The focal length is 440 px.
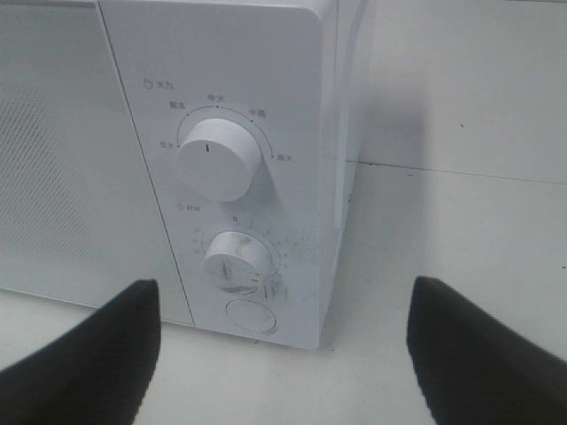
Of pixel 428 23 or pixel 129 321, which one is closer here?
pixel 129 321

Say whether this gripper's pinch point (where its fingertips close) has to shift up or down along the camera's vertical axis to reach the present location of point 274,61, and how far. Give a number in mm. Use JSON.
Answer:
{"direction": "up", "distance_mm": 85}

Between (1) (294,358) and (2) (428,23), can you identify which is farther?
(2) (428,23)

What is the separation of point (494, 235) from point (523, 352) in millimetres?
366

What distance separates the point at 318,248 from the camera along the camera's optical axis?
24.5 centimetres

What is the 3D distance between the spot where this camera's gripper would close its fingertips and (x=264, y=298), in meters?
0.169

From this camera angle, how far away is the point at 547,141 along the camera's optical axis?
0.523 m

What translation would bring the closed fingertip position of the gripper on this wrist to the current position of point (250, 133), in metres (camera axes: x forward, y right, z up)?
(0.082, -0.015, 0.060)

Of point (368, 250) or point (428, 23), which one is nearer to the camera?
point (368, 250)

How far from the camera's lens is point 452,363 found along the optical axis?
0.096 meters

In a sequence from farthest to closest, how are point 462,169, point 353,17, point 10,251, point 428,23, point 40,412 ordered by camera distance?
point 428,23
point 462,169
point 10,251
point 353,17
point 40,412

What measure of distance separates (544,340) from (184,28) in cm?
32.9

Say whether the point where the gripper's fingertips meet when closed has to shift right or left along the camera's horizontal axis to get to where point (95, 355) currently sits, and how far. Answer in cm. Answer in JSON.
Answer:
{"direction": "left", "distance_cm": 3.5}

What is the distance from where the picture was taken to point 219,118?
0.202m

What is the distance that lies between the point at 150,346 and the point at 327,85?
0.128m

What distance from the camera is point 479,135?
540mm

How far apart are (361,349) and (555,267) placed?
0.190 meters

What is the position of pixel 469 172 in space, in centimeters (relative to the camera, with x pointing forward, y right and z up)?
(48.8, 20.4, 2.6)

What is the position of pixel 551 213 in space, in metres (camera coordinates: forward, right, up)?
(0.434, 0.260, -0.018)

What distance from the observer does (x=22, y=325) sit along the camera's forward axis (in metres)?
0.361

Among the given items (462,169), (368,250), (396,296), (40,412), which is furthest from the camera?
(462,169)

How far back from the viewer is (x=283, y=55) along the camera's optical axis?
17.5 centimetres

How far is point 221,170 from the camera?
0.654 ft

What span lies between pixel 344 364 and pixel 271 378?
5.3 centimetres

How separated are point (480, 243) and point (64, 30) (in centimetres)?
36.8

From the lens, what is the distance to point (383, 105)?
60.1 cm

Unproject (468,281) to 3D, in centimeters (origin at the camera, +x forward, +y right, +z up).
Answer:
(37.6, 15.6, -7.2)
